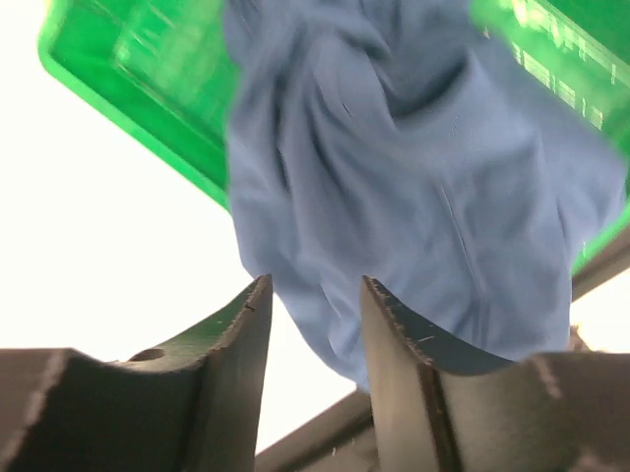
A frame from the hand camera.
The tray seen at (129, 88) vs the t-shirt seen at (423, 197), which is nearer the lens?

The t-shirt.

How far is pixel (51, 297) from where the picture was taken, in cm?

39.2 centimeters.

From where this photo was taken, how far away is pixel (602, 102), in cm?

27.1 centimeters.

For this image, determine the depth of pixel (613, 313). In cm, please.

31.1 centimeters.

Which of pixel (426, 171) and pixel (58, 335) is at the greater distance from the camera?

Pixel (58, 335).

